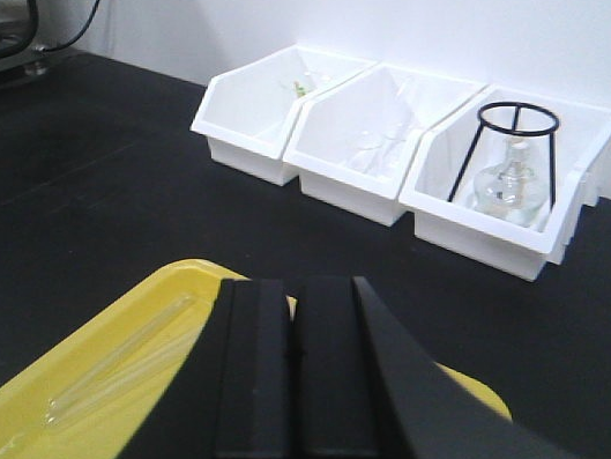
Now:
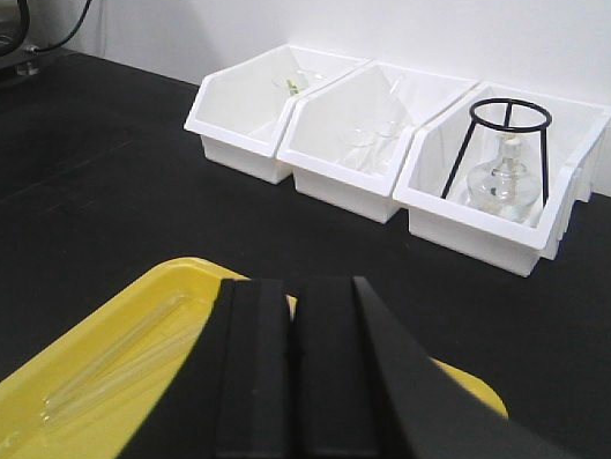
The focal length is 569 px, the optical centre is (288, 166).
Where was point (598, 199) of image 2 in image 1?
[606, 204]
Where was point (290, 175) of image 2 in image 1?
[296, 177]
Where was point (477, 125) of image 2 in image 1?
[485, 128]
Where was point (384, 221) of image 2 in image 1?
[389, 224]
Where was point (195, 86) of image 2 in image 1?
[202, 87]
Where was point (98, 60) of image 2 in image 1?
[106, 60]
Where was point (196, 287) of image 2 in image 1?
[203, 289]
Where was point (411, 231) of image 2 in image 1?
[417, 235]
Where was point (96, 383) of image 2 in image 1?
[101, 384]
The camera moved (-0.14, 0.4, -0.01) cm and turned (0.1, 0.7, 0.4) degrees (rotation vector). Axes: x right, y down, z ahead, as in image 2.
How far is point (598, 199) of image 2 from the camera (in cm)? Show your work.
Same point in image 1: (606, 204)
Lens distortion: small
Without the rotation = (606, 204) rotated by (-0.1, -0.7, -0.4) degrees = (597, 203)
Parallax in y = 203 - 199 = 4 px, too small to triangulate
Estimated depth ≈ 69.5 cm
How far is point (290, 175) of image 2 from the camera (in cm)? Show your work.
Same point in image 1: (296, 177)
Lens distortion: small
Without the rotation = (296, 177) rotated by (-0.1, -0.7, -0.4) degrees = (289, 178)
Parallax in y = 178 - 175 = 3 px, too small to triangulate
Estimated depth ≈ 76.1 cm
